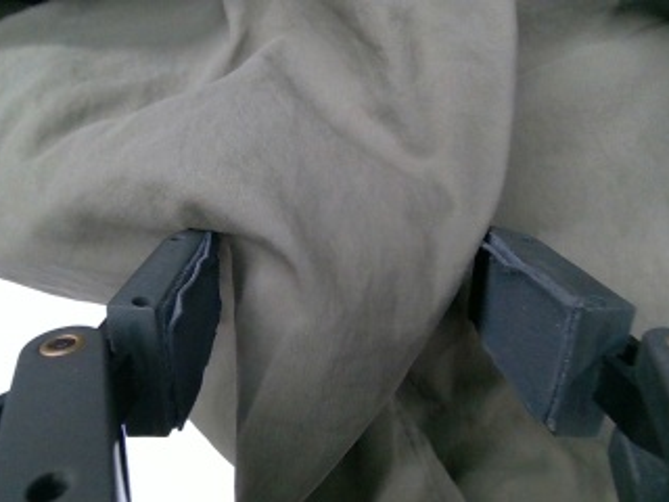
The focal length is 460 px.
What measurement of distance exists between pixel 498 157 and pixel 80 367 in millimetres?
97

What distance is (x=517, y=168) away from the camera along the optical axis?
0.466 ft

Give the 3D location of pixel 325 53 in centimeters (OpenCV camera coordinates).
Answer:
(-0.3, -5.3, 12.1)

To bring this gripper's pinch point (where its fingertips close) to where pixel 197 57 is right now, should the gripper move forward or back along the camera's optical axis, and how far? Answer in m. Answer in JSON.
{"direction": "forward", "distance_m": 0.033}

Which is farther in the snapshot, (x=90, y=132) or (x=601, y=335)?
(x=90, y=132)

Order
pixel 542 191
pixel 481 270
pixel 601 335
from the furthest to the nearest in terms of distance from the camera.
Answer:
1. pixel 542 191
2. pixel 481 270
3. pixel 601 335

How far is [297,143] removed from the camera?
0.10m

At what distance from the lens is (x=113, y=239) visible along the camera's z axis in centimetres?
11.9

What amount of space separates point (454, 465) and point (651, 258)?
0.07 m

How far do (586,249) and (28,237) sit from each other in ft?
0.51

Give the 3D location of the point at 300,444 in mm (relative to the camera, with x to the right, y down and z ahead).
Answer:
(-8, 42, 99)

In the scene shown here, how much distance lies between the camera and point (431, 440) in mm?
116

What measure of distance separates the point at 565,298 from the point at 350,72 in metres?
0.08

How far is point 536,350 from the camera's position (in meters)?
0.08

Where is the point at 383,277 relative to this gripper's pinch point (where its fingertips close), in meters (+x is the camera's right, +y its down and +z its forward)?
(0.006, -0.002, -0.014)

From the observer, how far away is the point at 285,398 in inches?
3.82

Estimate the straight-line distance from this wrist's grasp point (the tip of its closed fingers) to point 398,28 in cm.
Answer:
6.8

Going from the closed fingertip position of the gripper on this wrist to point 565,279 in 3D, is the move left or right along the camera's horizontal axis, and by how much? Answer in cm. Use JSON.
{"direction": "right", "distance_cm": 3.5}

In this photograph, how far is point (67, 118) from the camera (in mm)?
136

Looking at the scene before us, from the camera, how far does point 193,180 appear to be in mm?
98

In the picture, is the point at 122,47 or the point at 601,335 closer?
the point at 601,335

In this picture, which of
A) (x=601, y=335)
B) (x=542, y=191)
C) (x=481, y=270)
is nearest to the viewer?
(x=601, y=335)

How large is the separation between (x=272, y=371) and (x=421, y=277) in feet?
0.13

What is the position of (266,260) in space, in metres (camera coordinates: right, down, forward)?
(-0.015, 0.002, 0.101)

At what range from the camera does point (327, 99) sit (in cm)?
11.4

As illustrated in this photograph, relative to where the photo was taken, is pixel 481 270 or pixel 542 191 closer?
pixel 481 270

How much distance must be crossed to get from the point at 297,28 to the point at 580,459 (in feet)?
0.42
